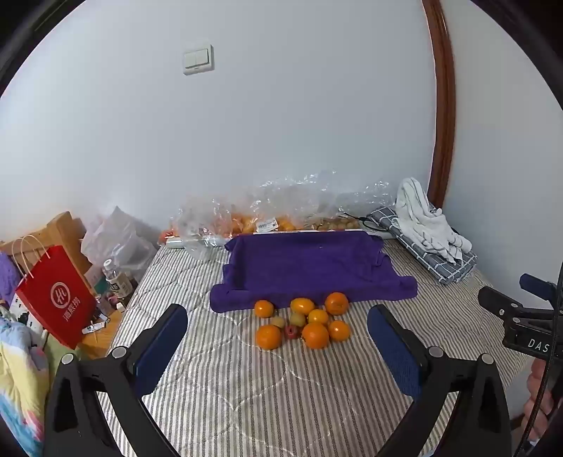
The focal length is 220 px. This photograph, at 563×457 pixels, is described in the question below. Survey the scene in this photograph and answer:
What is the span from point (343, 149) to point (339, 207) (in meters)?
0.186

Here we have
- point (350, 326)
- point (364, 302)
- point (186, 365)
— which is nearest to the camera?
point (186, 365)

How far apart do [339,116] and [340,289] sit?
19.12 inches

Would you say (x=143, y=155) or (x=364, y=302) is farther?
(x=143, y=155)

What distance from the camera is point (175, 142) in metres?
0.534

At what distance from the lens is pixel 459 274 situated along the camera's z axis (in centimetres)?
39.1

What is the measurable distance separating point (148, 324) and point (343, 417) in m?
0.362

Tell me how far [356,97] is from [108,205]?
0.905m

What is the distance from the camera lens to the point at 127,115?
0.453m

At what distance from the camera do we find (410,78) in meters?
0.455

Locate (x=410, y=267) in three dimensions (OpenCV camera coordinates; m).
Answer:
(0.321, 0.059, 0.460)

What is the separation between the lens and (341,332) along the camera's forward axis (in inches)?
11.96

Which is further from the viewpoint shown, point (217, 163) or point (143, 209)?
point (143, 209)

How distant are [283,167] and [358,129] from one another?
263 millimetres

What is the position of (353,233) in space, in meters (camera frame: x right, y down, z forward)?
(0.193, -0.025, 0.536)

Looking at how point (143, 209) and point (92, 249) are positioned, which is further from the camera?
point (143, 209)

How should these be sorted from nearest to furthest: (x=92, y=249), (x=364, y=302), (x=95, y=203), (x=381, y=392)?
(x=381, y=392), (x=364, y=302), (x=92, y=249), (x=95, y=203)

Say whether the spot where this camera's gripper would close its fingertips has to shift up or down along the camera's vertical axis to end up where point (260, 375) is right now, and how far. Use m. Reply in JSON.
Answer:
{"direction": "down", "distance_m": 0.152}

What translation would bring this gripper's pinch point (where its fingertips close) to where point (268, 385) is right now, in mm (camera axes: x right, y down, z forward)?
(-15, 160, 122)

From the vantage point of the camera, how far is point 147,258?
0.625 meters

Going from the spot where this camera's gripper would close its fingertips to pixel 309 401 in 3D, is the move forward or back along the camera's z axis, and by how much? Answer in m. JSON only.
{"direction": "forward", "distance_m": 0.098}

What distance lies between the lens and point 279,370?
0.273 metres

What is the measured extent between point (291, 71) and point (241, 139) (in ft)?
0.807

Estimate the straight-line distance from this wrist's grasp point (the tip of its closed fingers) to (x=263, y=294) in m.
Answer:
0.241

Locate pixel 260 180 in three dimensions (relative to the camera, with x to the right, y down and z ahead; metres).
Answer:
(-0.054, -0.186, 0.625)

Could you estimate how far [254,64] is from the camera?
1.428ft

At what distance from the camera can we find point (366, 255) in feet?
1.583
